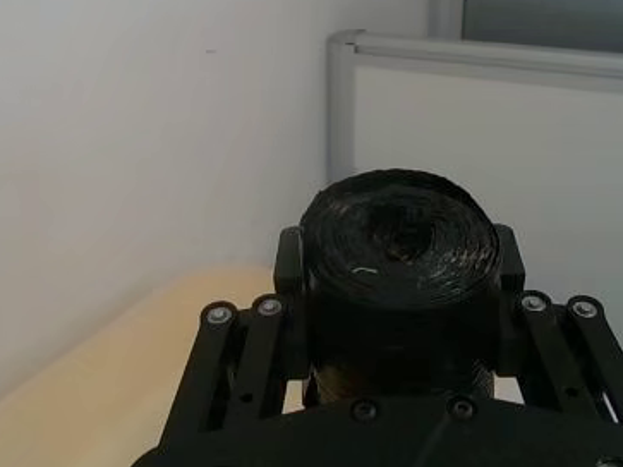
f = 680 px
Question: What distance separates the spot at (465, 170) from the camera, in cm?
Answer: 67.3 centimeters

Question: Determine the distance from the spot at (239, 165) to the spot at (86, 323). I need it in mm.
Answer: 193 millimeters

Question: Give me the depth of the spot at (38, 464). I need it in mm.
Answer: 446 millimeters

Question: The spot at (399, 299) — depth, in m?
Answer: 0.149 meters

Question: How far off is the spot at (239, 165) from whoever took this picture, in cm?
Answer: 62.7 centimeters

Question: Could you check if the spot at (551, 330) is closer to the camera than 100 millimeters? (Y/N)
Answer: N

